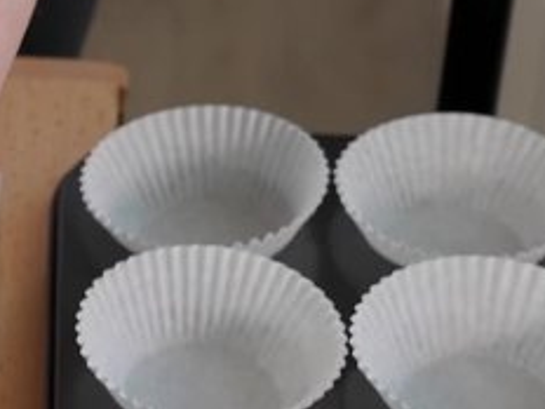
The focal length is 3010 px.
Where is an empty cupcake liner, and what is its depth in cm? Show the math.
Position in the image: (210, 339)
Edges: (76, 323), (346, 353)
Size in pixels = √((346 - 76)² + (353 - 323)²) = 272 px
Real size ≈ 7.1 cm
Distance = focal length · real size / size in pixels = 3010 · 7.1 / 272 = 78.6 cm
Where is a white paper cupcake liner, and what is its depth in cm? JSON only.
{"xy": [487, 346], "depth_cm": 79.3}
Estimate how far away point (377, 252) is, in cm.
80.5
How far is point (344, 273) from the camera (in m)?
0.801
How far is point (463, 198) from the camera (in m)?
0.828
